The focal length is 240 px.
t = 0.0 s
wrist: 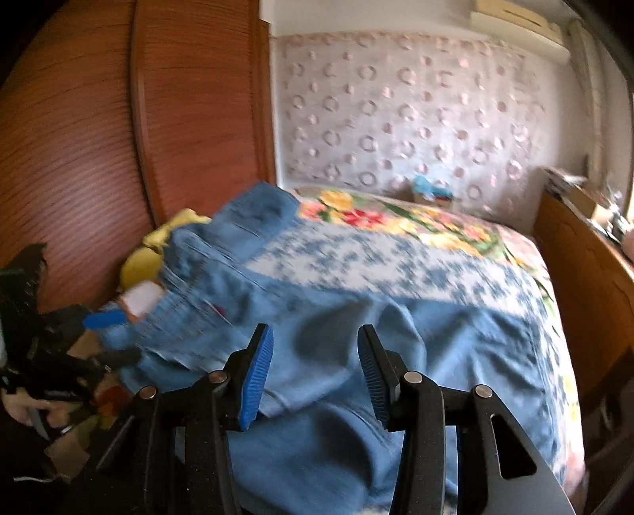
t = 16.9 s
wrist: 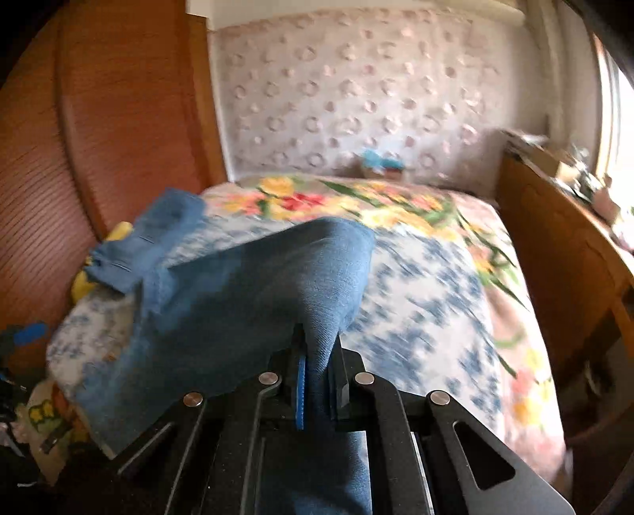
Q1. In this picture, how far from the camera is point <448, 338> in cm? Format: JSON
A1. {"answer_cm": 26.6}

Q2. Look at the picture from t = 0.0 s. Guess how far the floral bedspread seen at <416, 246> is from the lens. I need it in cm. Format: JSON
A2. {"answer_cm": 49.3}

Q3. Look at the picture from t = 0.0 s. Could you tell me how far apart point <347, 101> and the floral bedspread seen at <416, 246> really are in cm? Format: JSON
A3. {"answer_cm": 171.0}

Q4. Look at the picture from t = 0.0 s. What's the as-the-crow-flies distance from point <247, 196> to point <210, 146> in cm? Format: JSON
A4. {"answer_cm": 58.9}

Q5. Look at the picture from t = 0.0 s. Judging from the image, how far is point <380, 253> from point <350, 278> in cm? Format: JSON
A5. {"answer_cm": 10.0}

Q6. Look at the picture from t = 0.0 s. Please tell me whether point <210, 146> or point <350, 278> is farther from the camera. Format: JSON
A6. {"answer": "point <210, 146>"}

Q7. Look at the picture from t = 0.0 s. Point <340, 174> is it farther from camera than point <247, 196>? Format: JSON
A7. {"answer": true}

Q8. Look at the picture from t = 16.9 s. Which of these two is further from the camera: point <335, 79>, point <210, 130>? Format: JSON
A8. {"answer": "point <335, 79>"}

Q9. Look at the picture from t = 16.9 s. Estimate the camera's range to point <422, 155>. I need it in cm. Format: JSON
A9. {"answer_cm": 162.5}

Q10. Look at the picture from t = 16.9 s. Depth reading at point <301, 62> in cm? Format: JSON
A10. {"answer_cm": 136.1}

